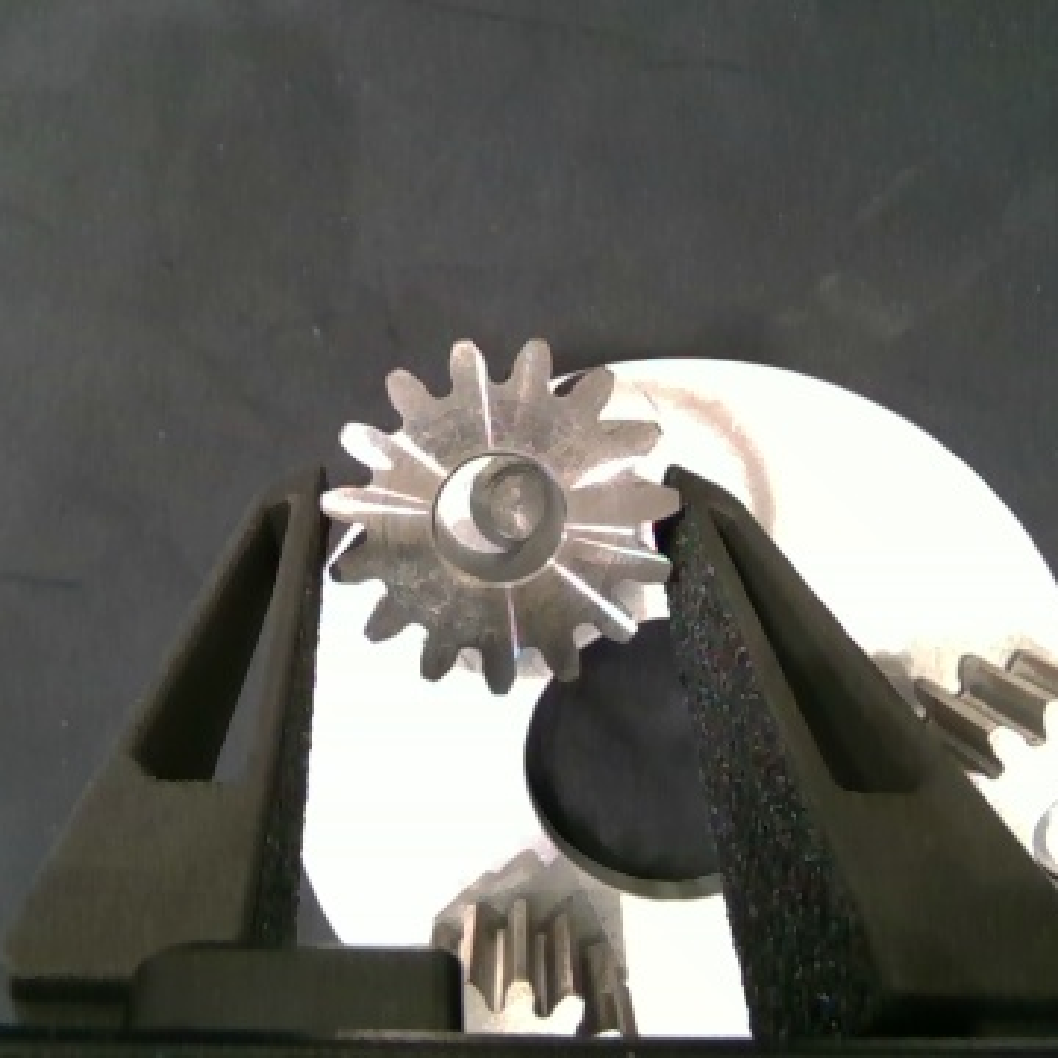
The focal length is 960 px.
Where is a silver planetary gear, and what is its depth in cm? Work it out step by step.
Position in the image: (506, 509)
Opposite edges: (465, 341), (530, 651)
Span in the image = √((530 - 465)² + (651 - 341)²) = 317 px
Actual span ≈ 3.7 cm
Distance = focal length × actual span / span in the image = 960 × 3.7 / 317 = 11.2 cm
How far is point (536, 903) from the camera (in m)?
0.170
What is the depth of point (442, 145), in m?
0.165
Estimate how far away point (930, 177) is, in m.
0.158
